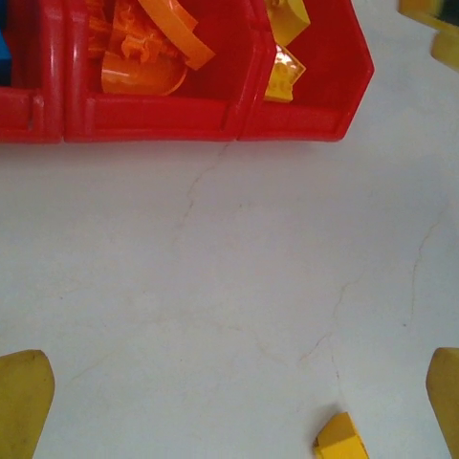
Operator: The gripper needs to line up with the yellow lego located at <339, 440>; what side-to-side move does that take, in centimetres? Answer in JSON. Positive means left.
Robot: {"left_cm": -7.6}
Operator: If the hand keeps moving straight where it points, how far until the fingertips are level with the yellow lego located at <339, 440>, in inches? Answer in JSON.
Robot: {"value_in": 4.3}
